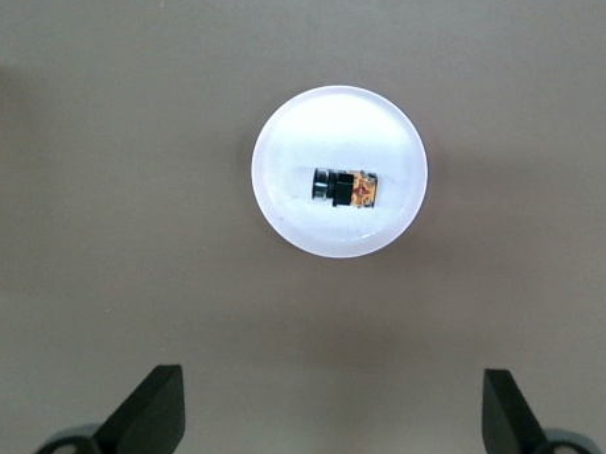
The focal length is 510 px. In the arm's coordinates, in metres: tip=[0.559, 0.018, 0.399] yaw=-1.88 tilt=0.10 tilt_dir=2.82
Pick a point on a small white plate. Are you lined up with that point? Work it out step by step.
Small white plate: pixel (291, 219)
Where the gripper would land: (357, 175)
Gap right in the picture ≈ -0.075 m
Gap up in the picture ≈ -0.051 m
Picture right, in the arm's axes = (cos(yaw), sin(yaw)) = (cos(-1.88), sin(-1.88)) = (-0.304, -0.953)
Picture up, in the arm's axes = (-sin(yaw), cos(yaw)) = (0.953, -0.304)
Move = gap right * picture right + gap up * picture up = -0.075 * (-0.304, -0.953) + (-0.051) * (0.953, -0.304) = (-0.026, 0.087) m
Target = tip + move = (0.559, 0.018) + (-0.026, 0.087) = (0.533, 0.105) m
Distance to move = sqrt((-0.026)^2 + 0.087^2) = 0.091 m
Lined up (within 0.02 m)? 0.091 >= 0.02, so no
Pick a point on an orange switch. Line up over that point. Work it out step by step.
Orange switch: pixel (343, 188)
Where the gripper would land: (357, 175)
Gap right in the picture ≈ -0.015 m
Gap up in the picture ≈ -0.012 m
Picture right, in the arm's axes = (cos(yaw), sin(yaw)) = (cos(-1.88), sin(-1.88)) = (-0.304, -0.953)
Picture up, in the arm's axes = (-sin(yaw), cos(yaw)) = (0.953, -0.304)
Move = gap right * picture right + gap up * picture up = -0.015 * (-0.304, -0.953) + (-0.012) * (0.953, -0.304) = (-0.007, 0.018) m
Target = tip + move = (0.559, 0.018) + (-0.007, 0.018) = (0.552, 0.036) m
Distance to move = sqrt((-0.007)^2 + 0.018^2) = 0.019 m
Lined up before moving (within 0.02 m)? 0.019 < 0.02, so yes
